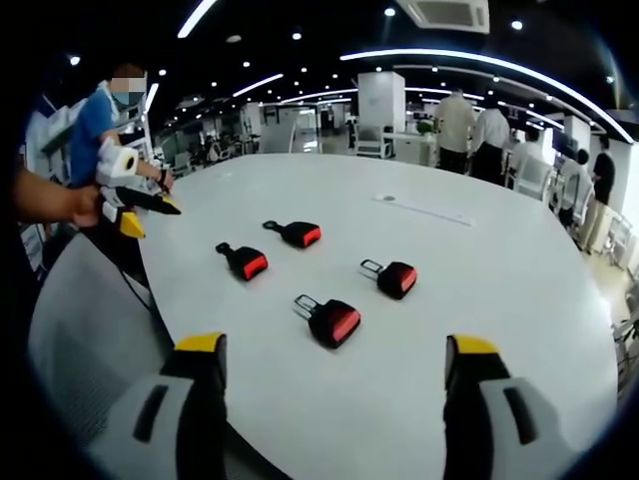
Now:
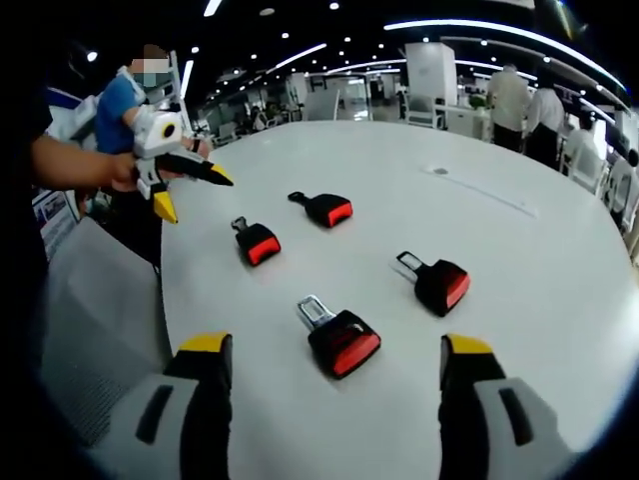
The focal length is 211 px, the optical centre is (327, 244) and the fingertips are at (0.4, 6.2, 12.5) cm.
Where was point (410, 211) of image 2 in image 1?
[366, 231]
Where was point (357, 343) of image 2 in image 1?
[345, 317]
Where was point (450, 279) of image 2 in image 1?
[402, 273]
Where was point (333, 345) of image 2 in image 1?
[329, 321]
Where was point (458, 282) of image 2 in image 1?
[408, 274]
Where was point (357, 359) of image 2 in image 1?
[347, 330]
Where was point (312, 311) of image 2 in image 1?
[306, 303]
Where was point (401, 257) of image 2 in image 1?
[364, 263]
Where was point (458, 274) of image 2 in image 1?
[407, 269]
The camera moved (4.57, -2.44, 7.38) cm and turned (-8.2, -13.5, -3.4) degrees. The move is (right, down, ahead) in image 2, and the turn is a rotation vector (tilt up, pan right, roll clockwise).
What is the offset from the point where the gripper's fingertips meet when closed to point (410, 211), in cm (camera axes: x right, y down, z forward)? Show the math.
Match in image 1: (366, 231)
Lens distortion: too large to triangulate
Depth ≈ 31.6 cm
Right of the camera ≈ 13.4 cm
Down from the camera ≈ -5.2 cm
Offset = (right, down, depth) - fingertips = (13.4, -5.2, 31.6) - (0.4, 6.2, 12.5) = (13.0, -11.4, 19.1) cm
Is that point where the fingertips would close? no
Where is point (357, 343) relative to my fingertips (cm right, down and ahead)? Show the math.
Match in image 1: (345, 317)
Lens distortion: small
Without the rotation = (345, 317) rotated by (8.2, 13.5, 3.4) degrees = (392, 289)
Shift in y = 289 - 343 = -54 px
Pixels from centre = 289 - 244 = 45 px
Depth = (focal length * move down - pixels from centre * move ahead) / shift = (211 * (-2.44) - 45 * 7.38) / (-54) = (-514.84 - 332.1) / (-54) = -846.94 / (-54) = 15.7 cm
Right of the camera ≈ 2.5 cm
Down from the camera ≈ 8.1 cm
Offset = (right, down, depth) - fingertips = (2.5, 8.1, 15.7) - (0.4, 6.2, 12.5) = (2.1, 1.9, 3.2) cm
Is that point where the fingertips would close? no
